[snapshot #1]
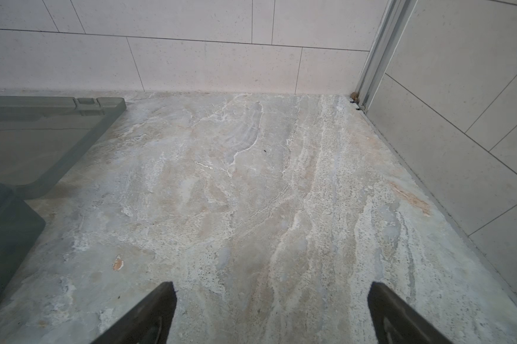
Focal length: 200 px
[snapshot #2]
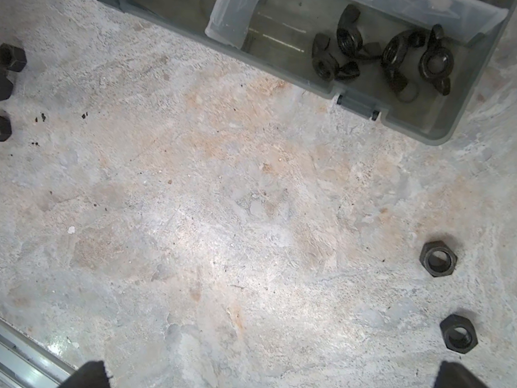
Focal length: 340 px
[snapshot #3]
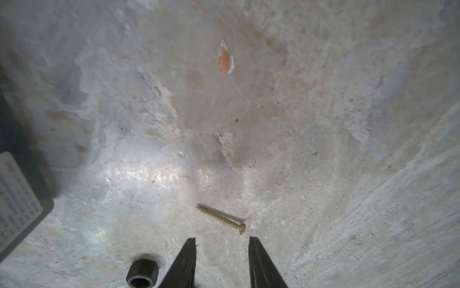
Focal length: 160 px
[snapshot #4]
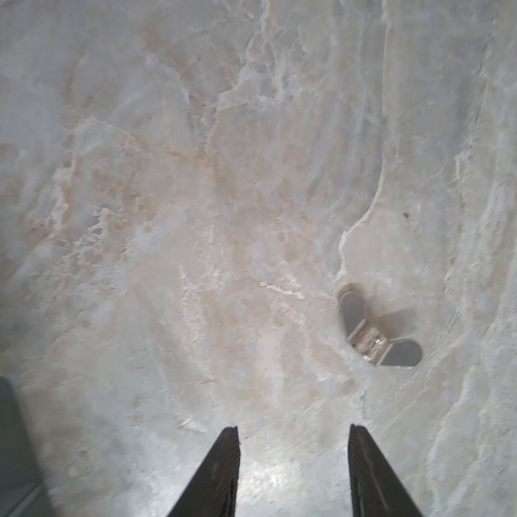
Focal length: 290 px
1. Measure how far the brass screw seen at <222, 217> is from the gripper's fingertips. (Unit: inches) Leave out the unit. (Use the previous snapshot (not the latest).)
0.9
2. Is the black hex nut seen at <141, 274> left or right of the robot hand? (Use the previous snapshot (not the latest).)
left
